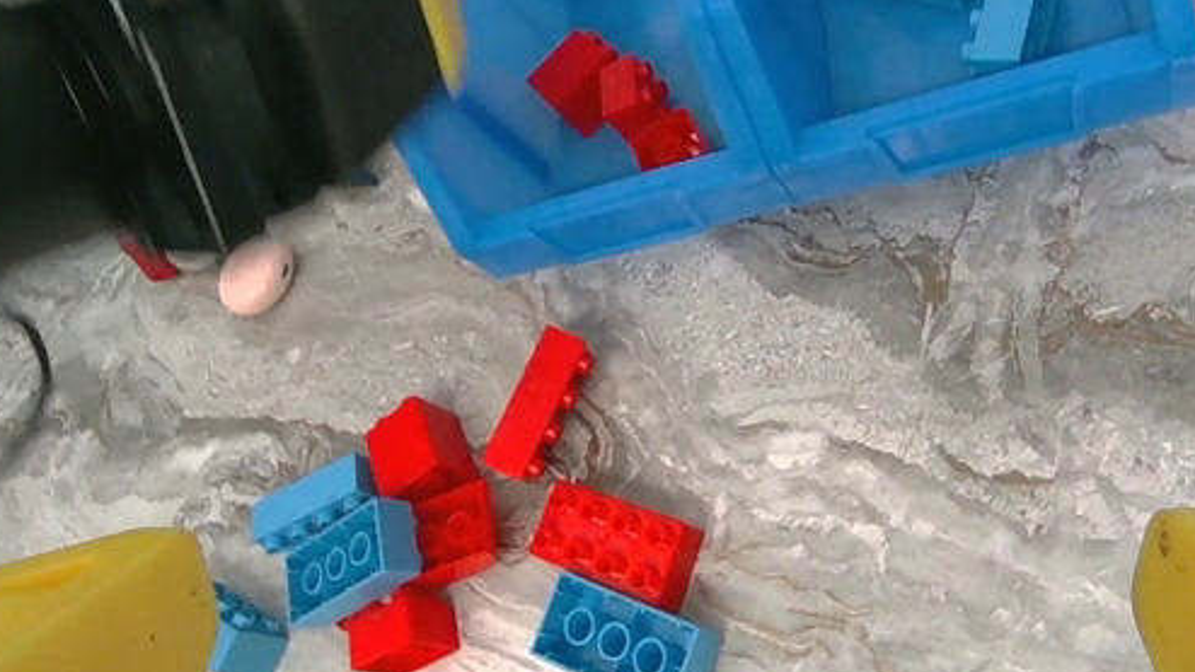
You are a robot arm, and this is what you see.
Question: If only the left half of the picture were kept, would the blue lego at pixel x=308, y=506 be cropped out?
Answer: no

Question: Held up as a printed transparency and seen from its reverse side, which side of the blue lego at pixel x=308, y=506 would the blue brick at pixel x=625, y=646 be on, left or right?
Answer: left

Question: If each object's y is its pixel distance from the top edge of the image, which is farther from zero, the blue brick at pixel x=625, y=646 or the blue lego at pixel x=308, y=506?
Answer: the blue brick

